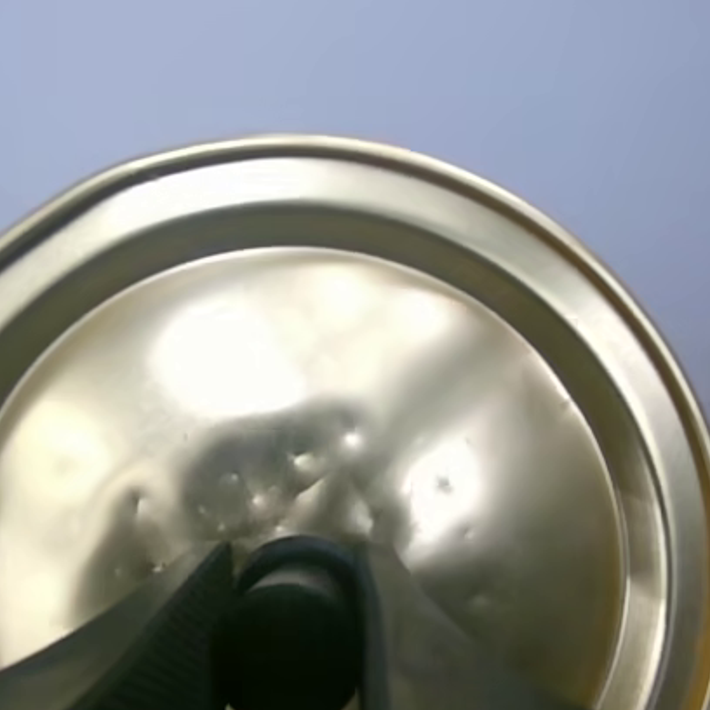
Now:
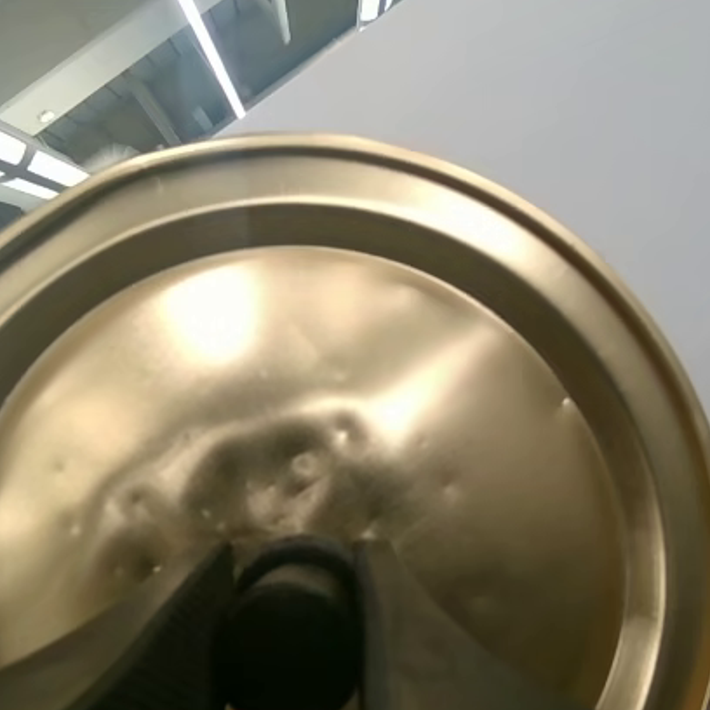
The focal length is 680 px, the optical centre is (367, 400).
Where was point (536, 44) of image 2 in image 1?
out of view
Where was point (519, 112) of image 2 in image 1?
out of view
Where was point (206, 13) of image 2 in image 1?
out of view
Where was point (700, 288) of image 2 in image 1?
out of view
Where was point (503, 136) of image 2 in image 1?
out of view
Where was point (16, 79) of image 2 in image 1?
out of view
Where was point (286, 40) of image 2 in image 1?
out of view
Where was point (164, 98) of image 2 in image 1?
out of view
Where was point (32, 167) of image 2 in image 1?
out of view
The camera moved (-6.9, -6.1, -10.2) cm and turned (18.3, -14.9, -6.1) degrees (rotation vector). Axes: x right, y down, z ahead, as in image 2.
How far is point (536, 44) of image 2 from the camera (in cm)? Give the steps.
Same point in image 1: out of view, so can't triangulate
Depth: about 37.7 cm
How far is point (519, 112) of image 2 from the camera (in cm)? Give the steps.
Same point in image 1: out of view, so can't triangulate
Depth: about 38.4 cm
